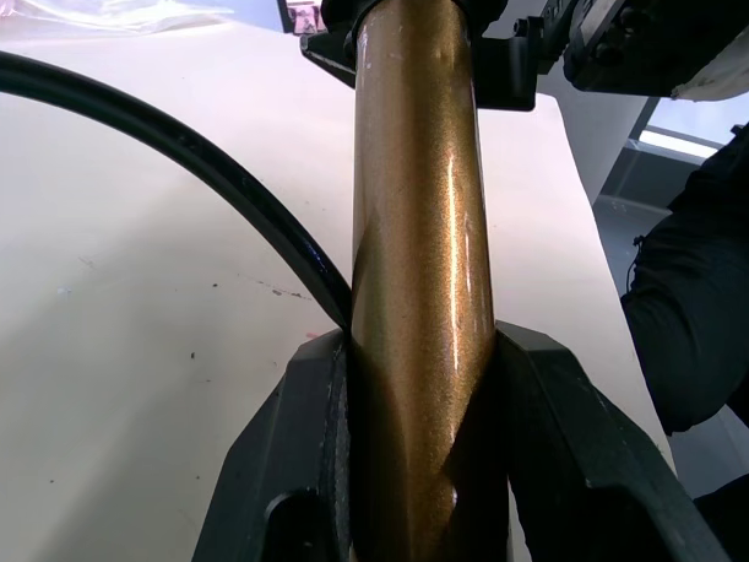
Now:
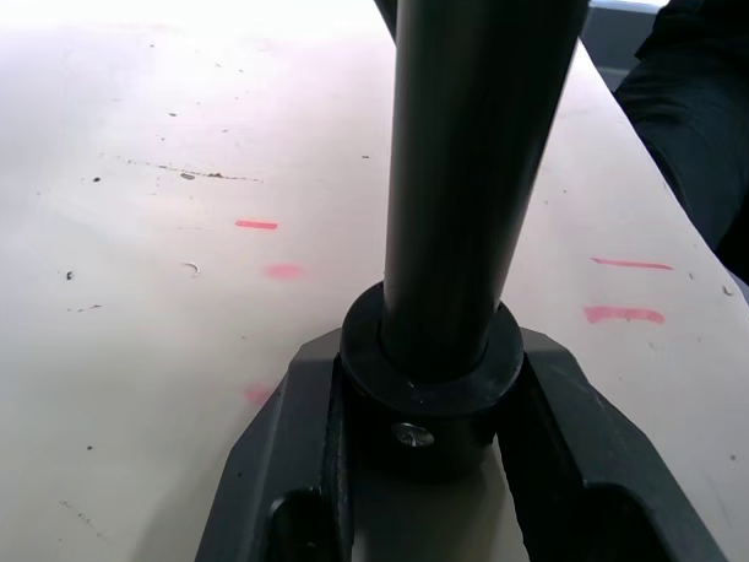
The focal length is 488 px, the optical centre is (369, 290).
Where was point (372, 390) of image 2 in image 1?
moved
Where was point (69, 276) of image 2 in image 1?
[192, 356]
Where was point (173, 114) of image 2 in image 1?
hidden
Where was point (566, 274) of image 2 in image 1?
hidden
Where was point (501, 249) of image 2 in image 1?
on the gripper
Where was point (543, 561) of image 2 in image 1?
on the gripper
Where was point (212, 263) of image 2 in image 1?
hidden
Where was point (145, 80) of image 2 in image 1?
hidden
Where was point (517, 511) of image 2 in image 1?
on the gripper
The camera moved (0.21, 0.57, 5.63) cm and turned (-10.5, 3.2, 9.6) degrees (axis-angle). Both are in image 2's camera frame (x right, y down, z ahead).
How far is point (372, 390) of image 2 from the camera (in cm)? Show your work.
Match in image 1: it moved, so can't triangulate
Estimated depth ≈ 7.0 cm
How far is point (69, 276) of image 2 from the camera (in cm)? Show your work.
Match in image 1: (192, 356)
Lens distortion: small
With the camera's turn undone = (192, 356) rotated by (10.5, -3.2, -9.6) degrees = (169, 298)
Shift in x = 169 - 69 = 100 px
Pixels from centre = 169 - 369 = -200 px
Depth = (focal length · move right - pixels from centre · move ahead) / shift = (488 · 0.21 - (-200) · 5.63) / 100 = (102.48 - (-1126)) / 100 = 1228.48 / 100 = 12.3 cm
